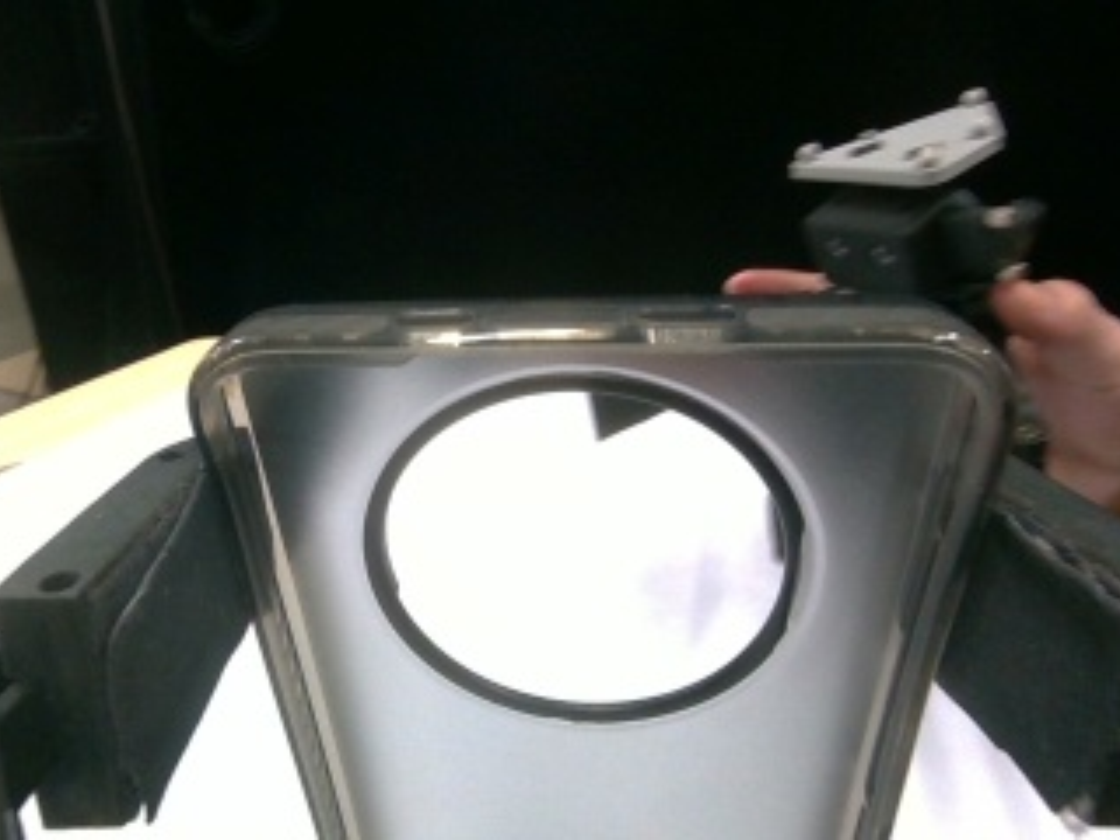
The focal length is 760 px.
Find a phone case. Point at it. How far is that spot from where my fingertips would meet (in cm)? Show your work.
Where the fingertips would meet: at (558, 470), depth ≈ 11.4 cm
Phone case: at (551, 680), depth ≈ 9.0 cm
Ahead = object depth - fingertip depth = 9.0 - 11.4 = -2.4 cm
Right of the fingertips ≈ -0.3 cm
Down from the fingertips ≈ 2.3 cm
Straight-line distance = √(ahead² + right² + down²) = √((-2.4)² + (-0.3)² + 2.3²) = 3.3 cm
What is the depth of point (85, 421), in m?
0.50
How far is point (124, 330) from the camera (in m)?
1.44
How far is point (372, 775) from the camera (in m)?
0.10
